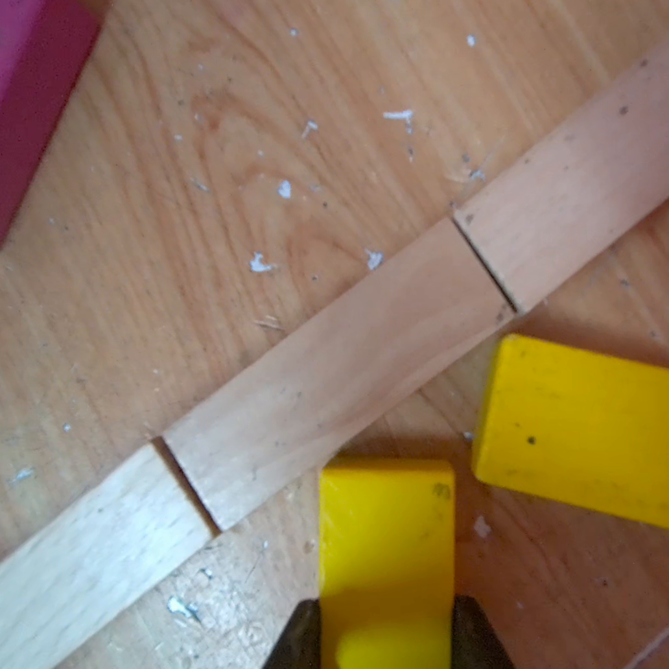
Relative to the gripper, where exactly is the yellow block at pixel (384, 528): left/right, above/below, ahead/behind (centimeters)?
0.1 centimeters left / 2.4 centimeters up / 0.2 centimeters forward
